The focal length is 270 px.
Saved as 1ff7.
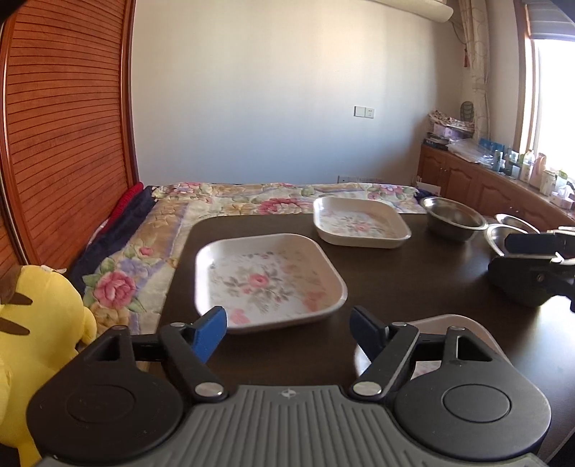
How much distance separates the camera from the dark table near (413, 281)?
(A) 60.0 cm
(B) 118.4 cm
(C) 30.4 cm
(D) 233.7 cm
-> (C) 30.4 cm
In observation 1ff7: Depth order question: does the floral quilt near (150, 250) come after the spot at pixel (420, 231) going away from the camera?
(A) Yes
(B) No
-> (A) Yes
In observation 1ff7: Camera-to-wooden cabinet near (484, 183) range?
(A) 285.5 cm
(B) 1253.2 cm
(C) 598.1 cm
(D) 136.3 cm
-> (D) 136.3 cm
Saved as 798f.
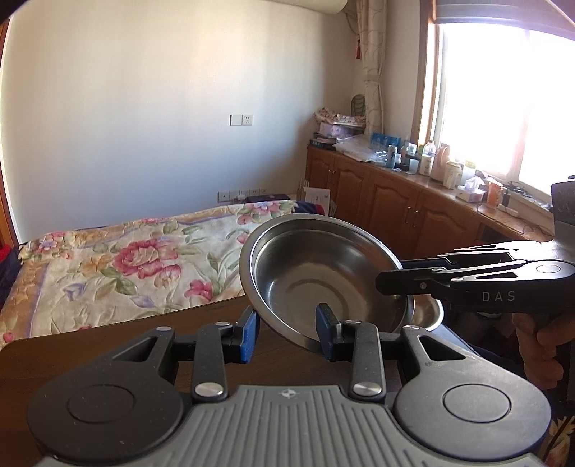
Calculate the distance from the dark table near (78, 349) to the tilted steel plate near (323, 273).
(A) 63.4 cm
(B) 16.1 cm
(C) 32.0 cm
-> (C) 32.0 cm
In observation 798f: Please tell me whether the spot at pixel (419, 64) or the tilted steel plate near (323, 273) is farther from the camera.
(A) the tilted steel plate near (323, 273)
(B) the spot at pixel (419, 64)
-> (B) the spot at pixel (419, 64)
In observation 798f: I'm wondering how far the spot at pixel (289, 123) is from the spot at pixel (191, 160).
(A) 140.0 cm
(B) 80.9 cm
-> (B) 80.9 cm
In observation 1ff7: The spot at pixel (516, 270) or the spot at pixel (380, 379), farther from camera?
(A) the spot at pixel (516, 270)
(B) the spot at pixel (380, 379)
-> (A) the spot at pixel (516, 270)
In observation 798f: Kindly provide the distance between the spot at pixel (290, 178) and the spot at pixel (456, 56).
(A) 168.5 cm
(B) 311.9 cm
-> (A) 168.5 cm
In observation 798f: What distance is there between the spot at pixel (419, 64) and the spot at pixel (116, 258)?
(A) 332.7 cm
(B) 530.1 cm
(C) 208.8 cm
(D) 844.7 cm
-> (C) 208.8 cm
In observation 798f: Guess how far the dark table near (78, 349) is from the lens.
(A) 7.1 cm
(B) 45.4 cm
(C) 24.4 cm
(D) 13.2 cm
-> (C) 24.4 cm
